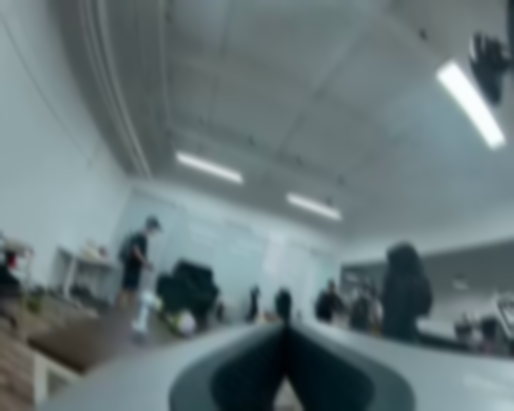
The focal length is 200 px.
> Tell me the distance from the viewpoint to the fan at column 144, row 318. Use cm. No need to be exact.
approx. 82 cm
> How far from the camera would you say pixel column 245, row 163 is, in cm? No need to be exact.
approx. 450 cm
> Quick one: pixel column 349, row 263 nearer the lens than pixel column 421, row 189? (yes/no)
no
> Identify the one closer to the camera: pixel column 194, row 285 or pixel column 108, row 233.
pixel column 194, row 285
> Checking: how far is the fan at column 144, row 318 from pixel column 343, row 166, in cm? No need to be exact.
approx. 412 cm
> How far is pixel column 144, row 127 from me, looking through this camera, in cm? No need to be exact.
approx. 391 cm
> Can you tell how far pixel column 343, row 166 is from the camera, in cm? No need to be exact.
approx. 393 cm
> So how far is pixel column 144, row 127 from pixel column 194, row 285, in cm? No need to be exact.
approx. 375 cm
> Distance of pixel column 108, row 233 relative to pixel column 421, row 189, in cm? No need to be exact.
approx. 654 cm
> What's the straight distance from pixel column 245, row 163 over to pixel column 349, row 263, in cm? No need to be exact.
approx. 364 cm
